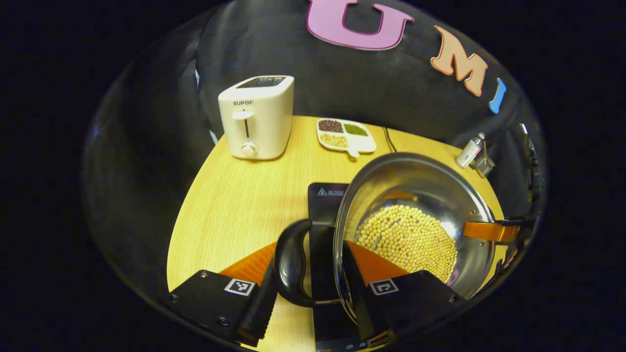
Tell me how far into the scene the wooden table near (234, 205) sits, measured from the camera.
9.1 inches
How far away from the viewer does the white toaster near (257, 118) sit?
9.0 inches
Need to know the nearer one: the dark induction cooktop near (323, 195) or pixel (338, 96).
the dark induction cooktop near (323, 195)
